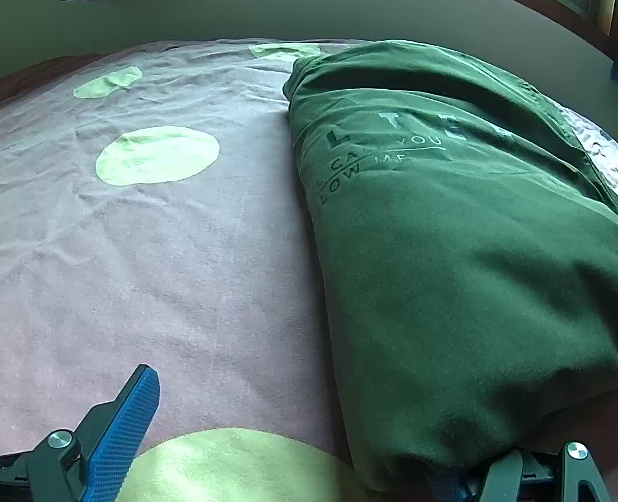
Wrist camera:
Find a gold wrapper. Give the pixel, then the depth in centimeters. I don't see the gold wrapper anywhere in the frame.
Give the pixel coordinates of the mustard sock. The camera can't see the mustard sock from here.
Locate the pink bedsheet and estimate the distance from the camera (centimeters). 47,251, 16.8 cm
Is pixel 80,267 more in the foreground than pixel 22,319? (yes/no) No.
